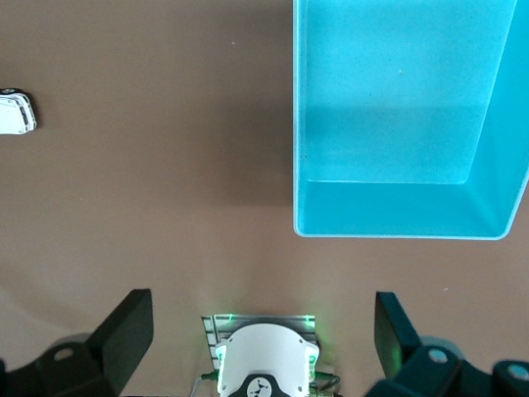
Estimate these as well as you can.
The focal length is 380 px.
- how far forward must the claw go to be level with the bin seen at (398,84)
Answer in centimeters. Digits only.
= 29.0
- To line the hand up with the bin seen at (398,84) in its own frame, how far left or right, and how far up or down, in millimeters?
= right by 136; up by 118
